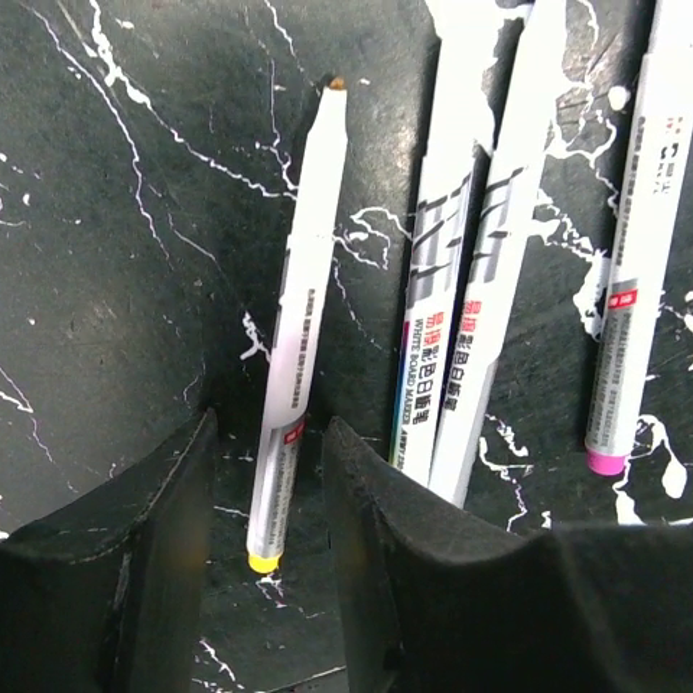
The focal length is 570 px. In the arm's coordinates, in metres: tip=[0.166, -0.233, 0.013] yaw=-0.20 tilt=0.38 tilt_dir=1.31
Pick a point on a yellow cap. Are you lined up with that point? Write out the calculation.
Yellow cap: at (260, 563)
Where the gripper would land: (267, 422)
Offset right in the image ≈ -0.002 m
Offset up in the image ≈ -0.042 m
Image right, in the arm's axes = (cos(yaw), sin(yaw)) = (cos(-0.20), sin(-0.20)) = (0.980, -0.199)
Image up, in the arm's axes = (-sin(yaw), cos(yaw)) = (0.199, 0.980)
Move = offset right × image right + offset up × image up = -0.002 × (0.980, -0.199) + (-0.042) × (0.199, 0.980) = (-0.010, -0.041) m
Goal = tip + move = (0.166, -0.233) + (-0.010, -0.041) = (0.156, -0.274) m
Length of the move = √((-0.010)² + (-0.041)²) = 0.042 m
Lined up (within 0.02 m)? 0.042 ≥ 0.02, so no
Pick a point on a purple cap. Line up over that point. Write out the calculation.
Purple cap: at (609, 465)
Where the gripper would land: (267, 422)
Offset right in the image ≈ 0.088 m
Offset up in the image ≈ -0.008 m
Image right, in the arm's axes = (cos(yaw), sin(yaw)) = (cos(-0.20), sin(-0.20)) = (0.980, -0.199)
Image up, in the arm's axes = (-sin(yaw), cos(yaw)) = (0.199, 0.980)
Move = offset right × image right + offset up × image up = 0.088 × (0.980, -0.199) + (-0.008) × (0.199, 0.980) = (0.085, -0.025) m
Goal = tip + move = (0.166, -0.233) + (0.085, -0.025) = (0.251, -0.258) m
Length of the move = √(0.085² + (-0.025)²) = 0.089 m
Already lined up (within 0.02 m)? 0.089 ≥ 0.02, so no
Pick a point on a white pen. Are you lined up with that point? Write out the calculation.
White pen: at (677, 51)
Where the gripper would land: (267, 422)
Offset right in the image ≈ 0.075 m
Offset up in the image ≈ 0.087 m
Image right, in the arm's axes = (cos(yaw), sin(yaw)) = (cos(-0.20), sin(-0.20)) = (0.980, -0.199)
Image up, in the arm's axes = (-sin(yaw), cos(yaw)) = (0.199, 0.980)
Move = offset right × image right + offset up × image up = 0.075 × (0.980, -0.199) + 0.087 × (0.199, 0.980) = (0.091, 0.070) m
Goal = tip + move = (0.166, -0.233) + (0.091, 0.070) = (0.257, -0.163) m
Length of the move = √(0.091² + 0.070²) = 0.115 m
Lined up (within 0.02 m)? 0.115 ≥ 0.02, so no
